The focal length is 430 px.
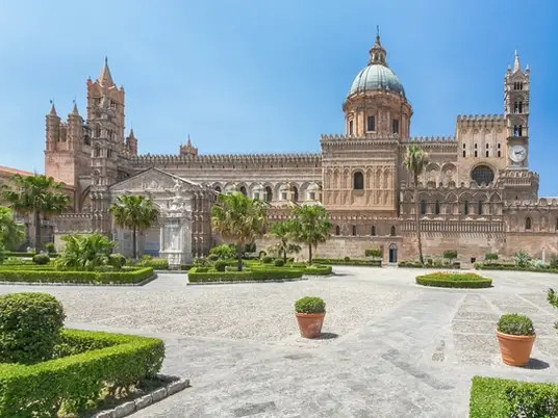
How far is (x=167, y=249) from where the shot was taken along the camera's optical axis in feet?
137

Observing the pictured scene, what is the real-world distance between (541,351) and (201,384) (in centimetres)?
893

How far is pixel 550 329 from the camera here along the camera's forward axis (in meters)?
14.1

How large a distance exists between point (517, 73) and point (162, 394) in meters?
59.7

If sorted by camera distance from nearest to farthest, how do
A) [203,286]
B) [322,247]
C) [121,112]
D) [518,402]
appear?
[518,402] → [203,286] → [322,247] → [121,112]

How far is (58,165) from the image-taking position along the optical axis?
225ft

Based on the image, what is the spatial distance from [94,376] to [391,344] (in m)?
7.70

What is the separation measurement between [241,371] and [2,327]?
4.61 meters

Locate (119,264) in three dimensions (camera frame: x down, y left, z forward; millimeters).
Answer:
(3894, 11157, 30528)

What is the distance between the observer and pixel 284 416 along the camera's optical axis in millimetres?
7097

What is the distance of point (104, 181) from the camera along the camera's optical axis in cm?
6007

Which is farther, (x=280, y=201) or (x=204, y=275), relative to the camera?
(x=280, y=201)

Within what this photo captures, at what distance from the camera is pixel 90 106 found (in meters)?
68.4

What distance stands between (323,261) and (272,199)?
65.2 ft

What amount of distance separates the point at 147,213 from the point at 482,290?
2933 cm

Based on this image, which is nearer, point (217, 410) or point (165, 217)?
point (217, 410)

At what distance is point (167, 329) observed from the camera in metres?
14.1

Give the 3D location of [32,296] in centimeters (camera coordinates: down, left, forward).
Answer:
(158, 441, 787)

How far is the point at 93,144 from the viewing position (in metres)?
61.9

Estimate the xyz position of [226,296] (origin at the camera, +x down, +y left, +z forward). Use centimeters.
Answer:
(447, 266, 2205)

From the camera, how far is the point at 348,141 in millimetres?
57025

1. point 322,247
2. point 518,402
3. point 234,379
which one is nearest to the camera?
point 518,402

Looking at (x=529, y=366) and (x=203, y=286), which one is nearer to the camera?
(x=529, y=366)
